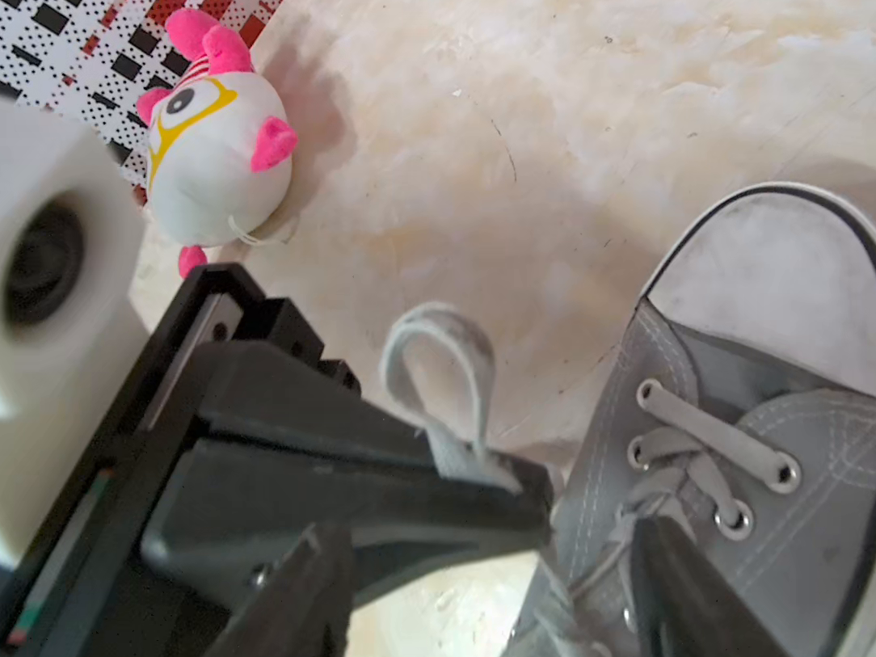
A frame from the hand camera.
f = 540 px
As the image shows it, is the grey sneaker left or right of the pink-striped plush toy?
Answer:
Right
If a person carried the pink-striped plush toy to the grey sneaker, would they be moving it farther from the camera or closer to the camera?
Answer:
Closer
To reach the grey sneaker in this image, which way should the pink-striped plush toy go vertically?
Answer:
Down
